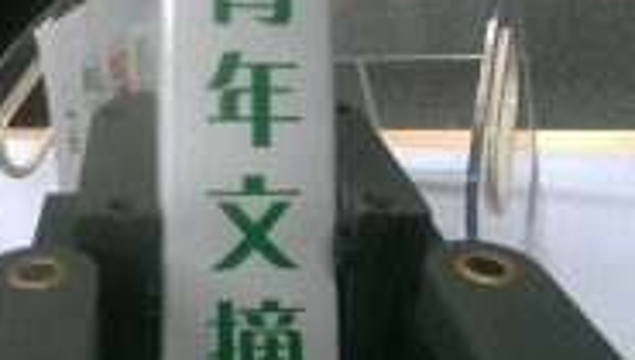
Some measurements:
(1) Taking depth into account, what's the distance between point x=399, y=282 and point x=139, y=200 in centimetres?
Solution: 2.9 cm
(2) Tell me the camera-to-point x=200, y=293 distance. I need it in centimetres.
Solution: 8.0 cm
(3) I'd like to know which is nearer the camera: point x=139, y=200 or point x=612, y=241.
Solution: point x=139, y=200
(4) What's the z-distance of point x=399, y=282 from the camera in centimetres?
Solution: 8.4 cm
